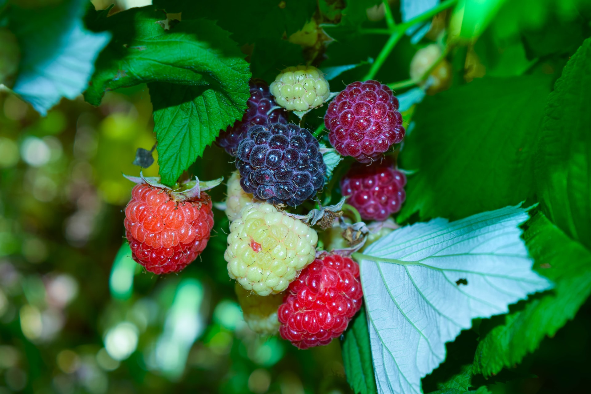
I need to know: is the raspberry at column 321, row 302 over 200 millimetres from the camera? (Y/N)
N
So how far away from us is the large green leaf at column 175, row 78 in this picture? (Unit: mm) Answer in a sentence.
The camera is 79 millimetres from the large green leaf at column 175, row 78.
Give the depth of the unripe green raspberry at column 267, row 249 relative to the camera. (Unit: mm) Answer in a sentence.
I'd estimate 83 millimetres.
Estimate the distance between the camera and the dark purple raspberry at column 280, row 163. (Unit: mm) Tell me briefly.
Roughly 81 millimetres.
What distance separates the raspberry at column 321, row 302 from the large green leaf at column 175, row 78? (Unit: mm) Tell me briefly.
Best guess: 43 millimetres.
What is the depth value of the spot at pixel column 456, row 190? (Unit: mm) Tell me briefly.
About 103 millimetres from the camera.
For this image, determine the depth of the spot at pixel column 518, row 175. (Unit: mm) Answer in a sentence.
I'd estimate 96 millimetres.
Tell me how far into the scene the spot at pixel column 240, row 27 sits, measured from the camera. (Unit: mm) Answer in a sentence.
I'd estimate 91 millimetres.
